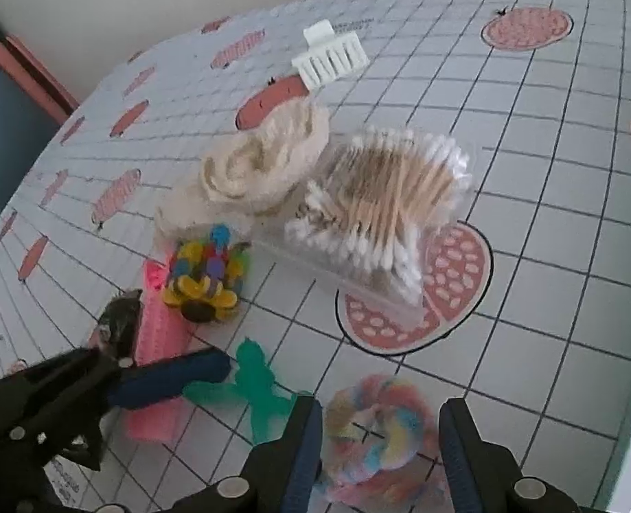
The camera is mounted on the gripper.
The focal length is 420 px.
* **the spot at pixel (498, 335) distance from viewpoint:** 14 centimetres.
* **the spot at pixel (318, 6) distance from viewpoint:** 41 centimetres.
* **the spot at pixel (379, 335) distance from viewpoint:** 17 centimetres.
* **the spot at pixel (555, 21) distance from viewpoint:** 23 centimetres.
* **the spot at pixel (261, 192) distance from viewpoint:** 18 centimetres.
